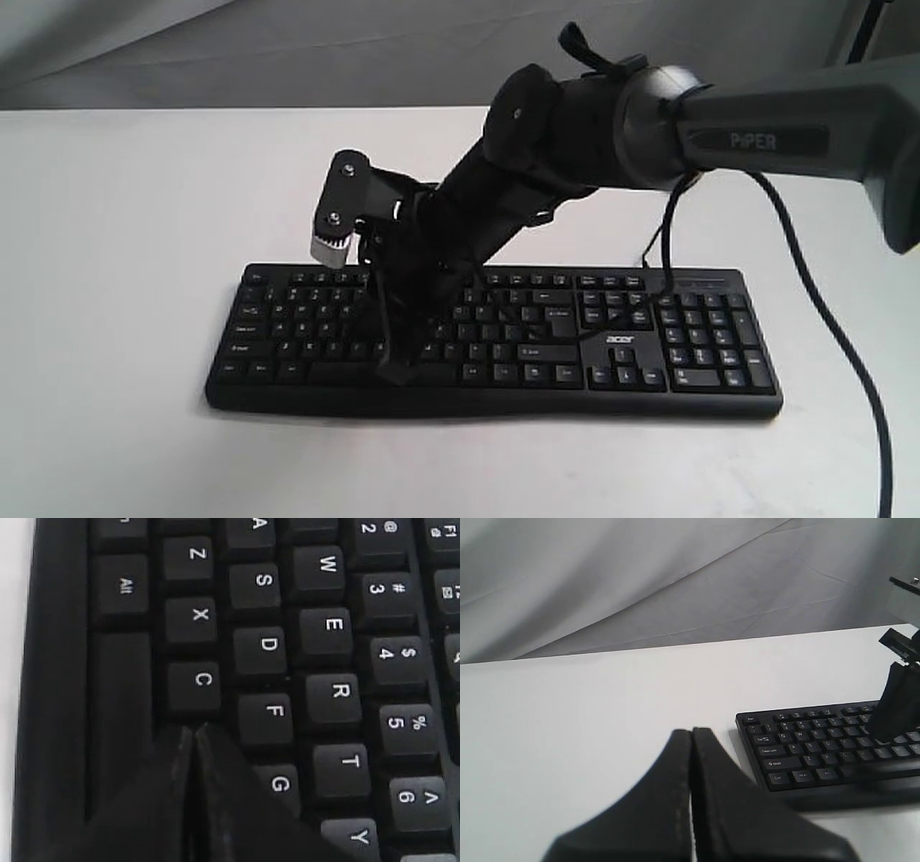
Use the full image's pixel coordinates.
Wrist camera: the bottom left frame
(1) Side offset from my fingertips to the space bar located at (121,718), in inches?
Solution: About 0.7 in to the left, I think.
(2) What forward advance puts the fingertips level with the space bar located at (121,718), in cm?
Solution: About 3.4 cm along the axis.
